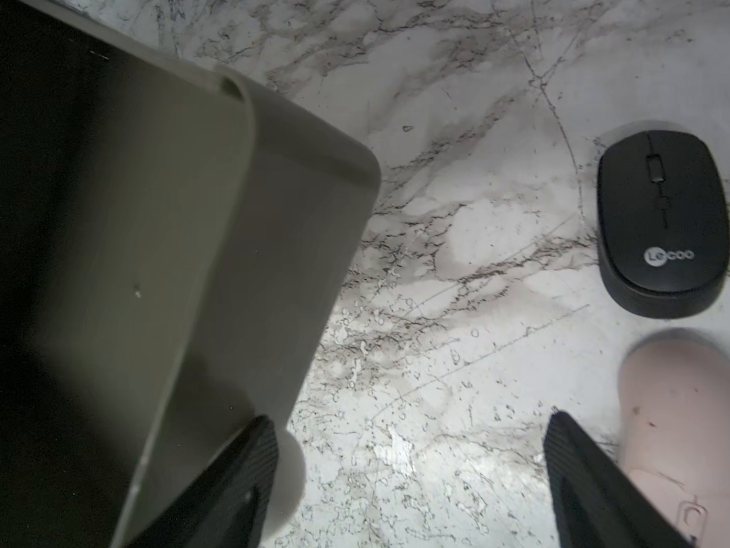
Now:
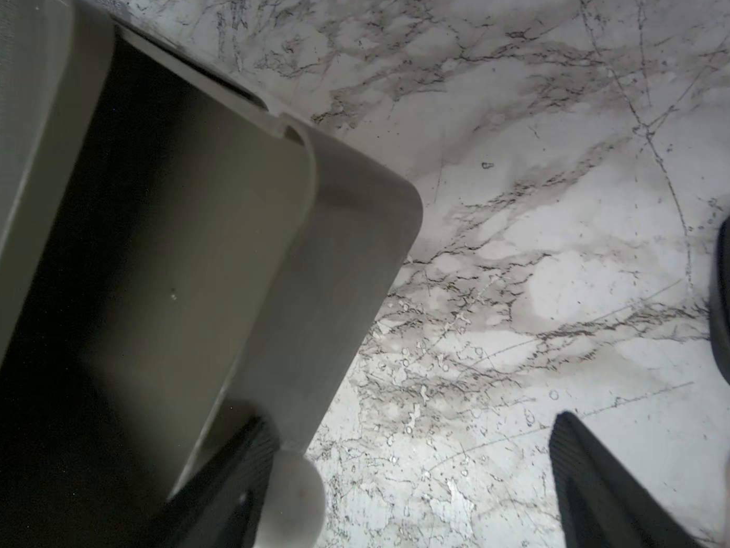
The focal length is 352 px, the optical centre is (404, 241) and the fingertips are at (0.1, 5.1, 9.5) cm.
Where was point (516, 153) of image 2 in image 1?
[432, 114]
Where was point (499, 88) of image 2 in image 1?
[414, 55]
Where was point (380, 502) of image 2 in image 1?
[330, 456]
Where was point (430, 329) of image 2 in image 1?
[366, 287]
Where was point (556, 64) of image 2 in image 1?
[462, 28]
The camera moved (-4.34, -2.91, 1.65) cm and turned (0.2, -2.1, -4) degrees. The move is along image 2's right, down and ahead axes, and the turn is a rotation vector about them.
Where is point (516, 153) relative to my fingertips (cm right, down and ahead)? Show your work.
Match in image 1: (432, 114)
Lens distortion: small
Corrected for the turn = (432, 114) rotated by (-0.2, 2.1, 4) degrees = (454, 118)
Disparity in x = 454 − 516 = -62 px
Pixels from centre = 454 − 404 = 50 px
Depth = (focal length × move right − pixels from centre × move ahead) / disparity = (352 × (-4.34) − 50 × 1.65) / (-62) = (-1527.68 − 82.5) / (-62) = -1610.18 / (-62) = 26.0 cm
Right of the camera ≈ 8.3 cm
Down from the camera ≈ -6.1 cm
Offset = (right, down, depth) − fingertips = (8.3, -6.1, 26.0) − (0.1, 5.1, 9.5) = (8.2, -11.2, 16.5) cm
Between the fingers? no
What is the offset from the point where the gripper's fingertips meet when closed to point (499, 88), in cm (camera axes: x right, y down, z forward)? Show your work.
Match in image 1: (414, 55)
Lens distortion: small
Corrected for the turn = (414, 55) rotated by (-0.2, 2.1, 4) degrees = (440, 58)
Disparity in x = 440 − 499 = -59 px
Pixels from centre = 440 − 404 = 36 px
Depth = (focal length × move right − pixels from centre × move ahead) / disparity = (352 × (-4.34) − 36 × 1.65) / (-59) = (-1527.68 − 59.4) / (-59) = -1587.08 / (-59) = 26.9 cm
Right of the camera ≈ 7.3 cm
Down from the camera ≈ -10.9 cm
Offset = (right, down, depth) − fingertips = (7.3, -10.9, 26.9) − (0.1, 5.1, 9.5) = (7.2, -16.0, 17.4) cm
Between the fingers? no
